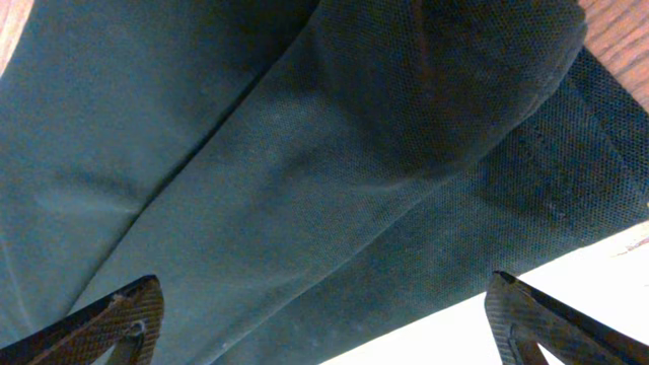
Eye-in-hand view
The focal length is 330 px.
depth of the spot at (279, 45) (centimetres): 12.8
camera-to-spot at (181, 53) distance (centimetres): 14.1
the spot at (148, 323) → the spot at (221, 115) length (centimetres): 8.9
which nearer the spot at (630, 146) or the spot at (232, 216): spot at (630, 146)
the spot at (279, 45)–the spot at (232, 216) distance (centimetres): 8.4
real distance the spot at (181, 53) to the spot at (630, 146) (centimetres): 16.7
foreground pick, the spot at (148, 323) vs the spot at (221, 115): spot at (148, 323)
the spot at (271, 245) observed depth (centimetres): 16.2
